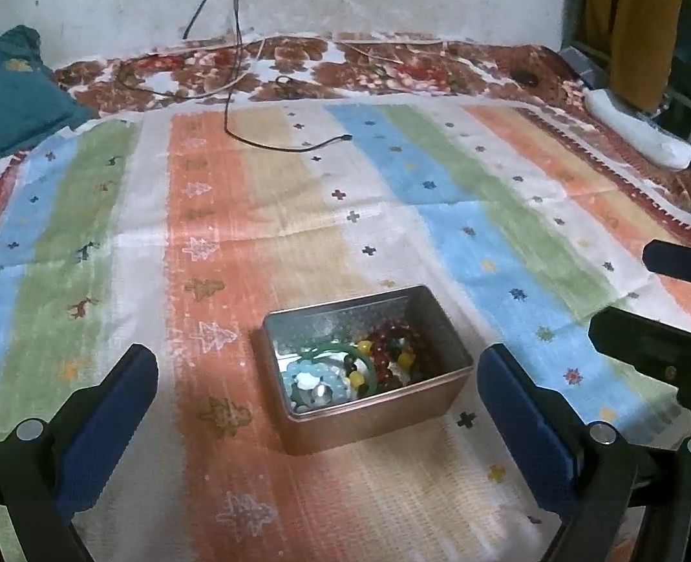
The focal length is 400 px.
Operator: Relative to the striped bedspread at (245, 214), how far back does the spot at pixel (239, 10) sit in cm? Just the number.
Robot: 38.5
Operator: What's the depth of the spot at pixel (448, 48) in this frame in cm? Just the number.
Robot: 105.6
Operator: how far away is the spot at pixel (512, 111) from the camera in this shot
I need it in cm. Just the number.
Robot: 89.7
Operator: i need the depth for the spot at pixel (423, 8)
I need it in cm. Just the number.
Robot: 99.8
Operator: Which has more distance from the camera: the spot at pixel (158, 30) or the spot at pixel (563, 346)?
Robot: spot at pixel (158, 30)
